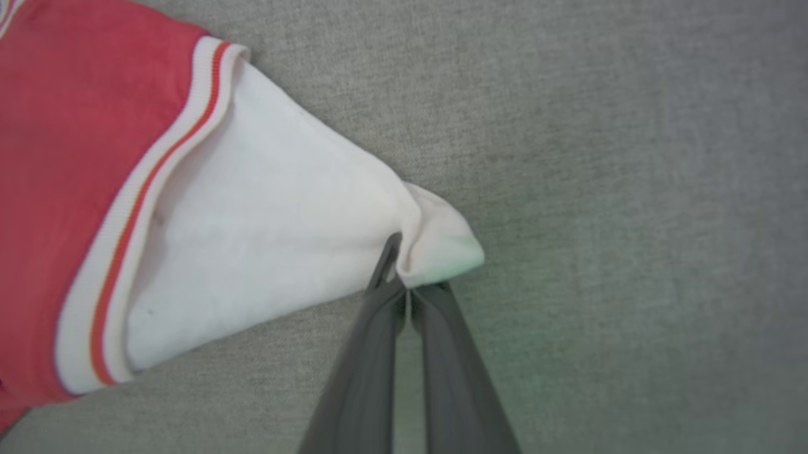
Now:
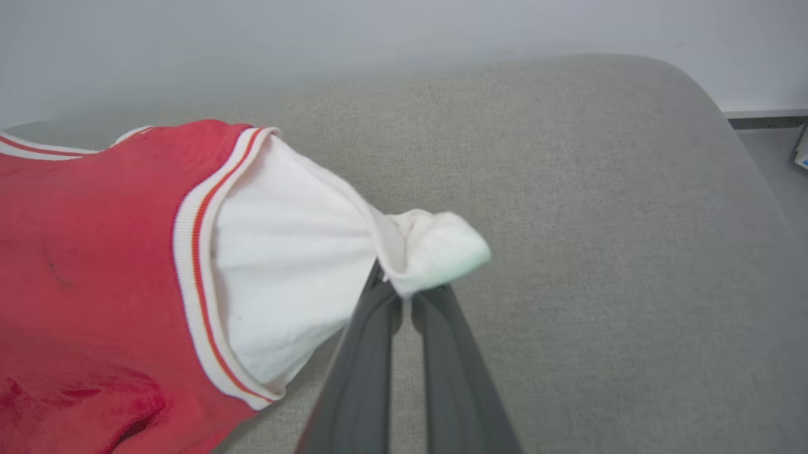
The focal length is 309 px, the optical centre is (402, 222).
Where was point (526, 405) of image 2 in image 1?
[572, 97]
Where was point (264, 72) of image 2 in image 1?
out of view
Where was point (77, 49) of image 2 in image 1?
out of view
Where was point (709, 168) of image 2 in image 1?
out of view
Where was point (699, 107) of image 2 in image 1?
out of view
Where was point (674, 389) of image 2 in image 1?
out of view
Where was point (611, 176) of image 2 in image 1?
out of view
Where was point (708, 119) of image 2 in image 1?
out of view
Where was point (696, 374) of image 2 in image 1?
out of view
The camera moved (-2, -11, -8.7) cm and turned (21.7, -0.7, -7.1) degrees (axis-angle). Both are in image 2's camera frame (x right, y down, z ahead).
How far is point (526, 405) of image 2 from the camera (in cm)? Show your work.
Match in image 1: (572, 97)
Lens distortion: small
Corrected for the turn = (572, 97) rotated by (-21.7, 0.7, 7.1) degrees = (573, 240)
Shift in y = 240 - 405 = -165 px
Pixels from centre = 240 - 222 = 18 px
Depth = (focal length * move down - pixels from centre * move ahead) / shift = (309 * (-11) - 18 * (-8.7)) / (-165) = (-3399 - (-156.6)) / (-165) = -3242.4 / (-165) = 19.7 cm
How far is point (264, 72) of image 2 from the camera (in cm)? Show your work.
Match in image 1: out of view, so can't triangulate
Estimated depth ~ 54.3 cm
